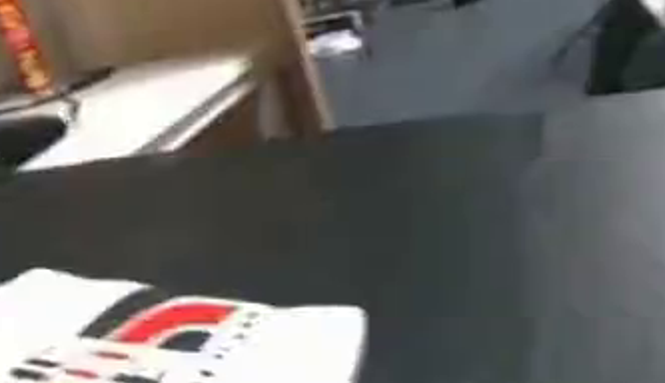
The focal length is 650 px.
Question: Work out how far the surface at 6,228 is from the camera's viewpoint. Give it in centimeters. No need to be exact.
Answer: 66 centimeters

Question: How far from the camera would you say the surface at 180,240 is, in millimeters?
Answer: 534 millimeters

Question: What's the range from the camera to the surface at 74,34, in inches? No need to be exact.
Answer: 63 inches

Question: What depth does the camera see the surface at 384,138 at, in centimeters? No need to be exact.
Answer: 63 centimeters

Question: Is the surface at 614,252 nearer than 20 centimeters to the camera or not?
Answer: no

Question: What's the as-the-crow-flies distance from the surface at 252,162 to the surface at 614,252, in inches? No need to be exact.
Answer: 15 inches

